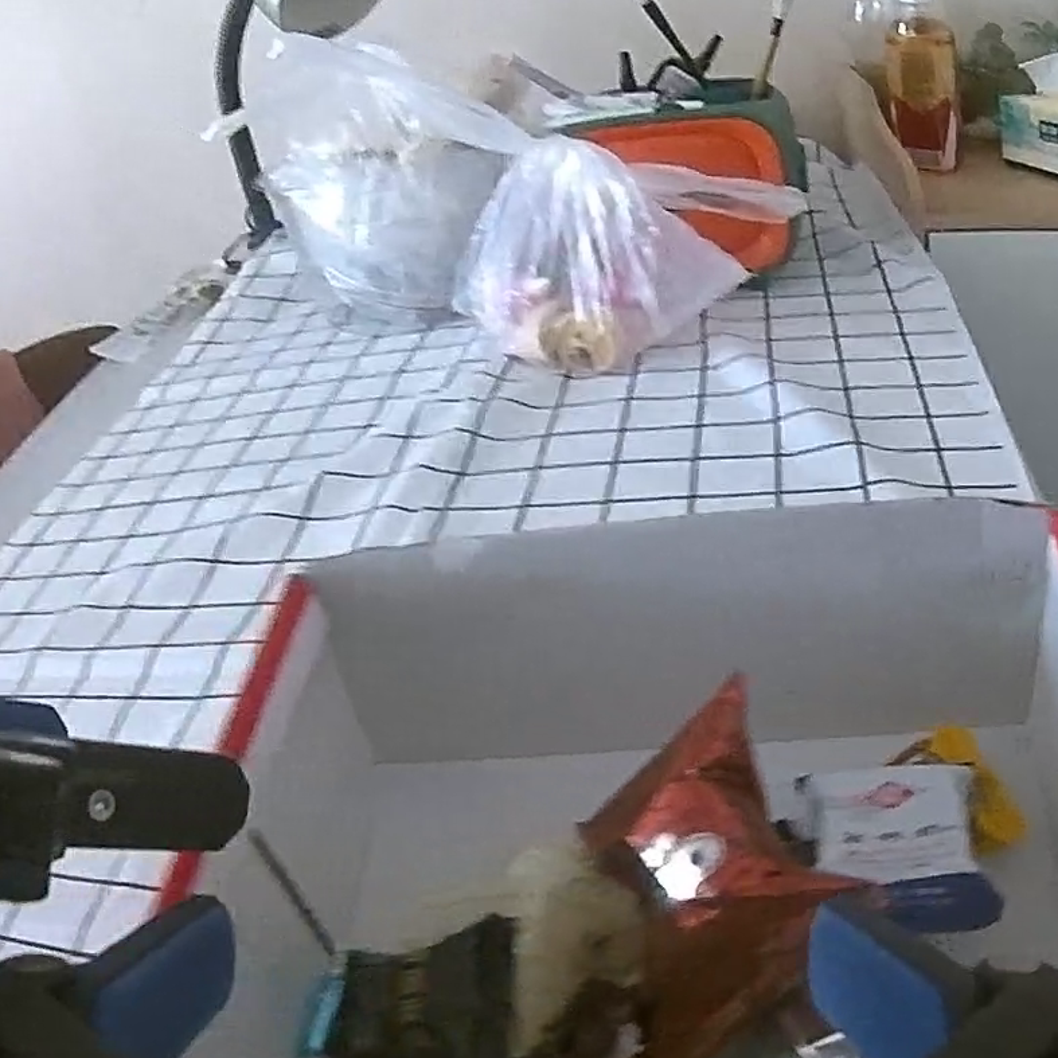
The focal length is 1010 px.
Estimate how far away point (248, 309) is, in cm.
90.1
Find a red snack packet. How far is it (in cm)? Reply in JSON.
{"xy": [738, 898], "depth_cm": 25.5}
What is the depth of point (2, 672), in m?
0.559
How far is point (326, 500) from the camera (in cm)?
60.8
